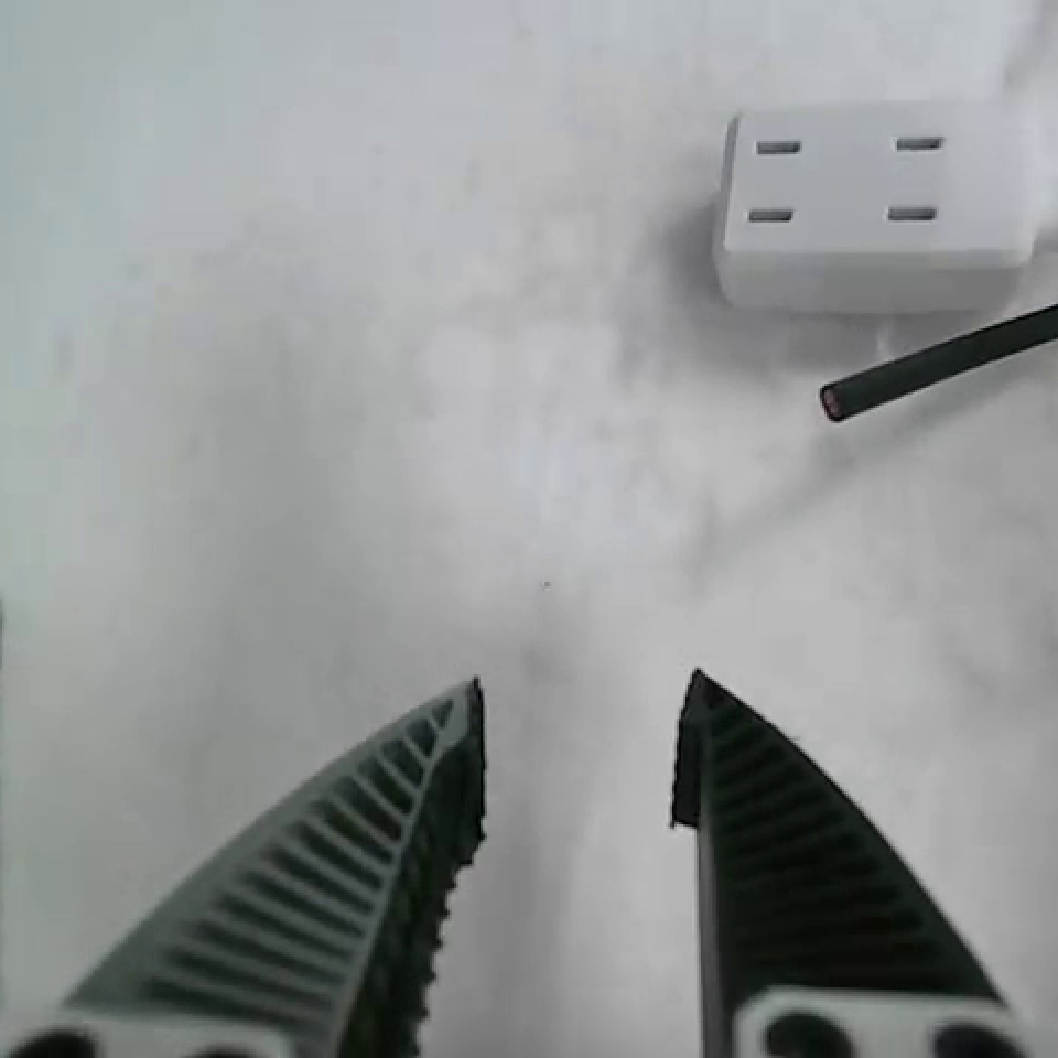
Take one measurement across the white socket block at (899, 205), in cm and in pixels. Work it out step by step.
True span: about 3.2 cm
Edges: (899, 104), (899, 311)
Apparent span = 311 - 104 = 207 px
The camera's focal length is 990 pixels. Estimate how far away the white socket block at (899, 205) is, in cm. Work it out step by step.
Distance from the camera = focal length * true span / apparent span = 990 * 3.2 / 207 = 15.3 cm
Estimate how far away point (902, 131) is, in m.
0.15
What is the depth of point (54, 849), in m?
0.20
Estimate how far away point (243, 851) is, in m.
0.10
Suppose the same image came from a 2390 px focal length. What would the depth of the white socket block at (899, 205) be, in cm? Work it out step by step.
Distance from the camera = focal length * true span / apparent span = 2390 * 3.2 / 207 = 36.9 cm
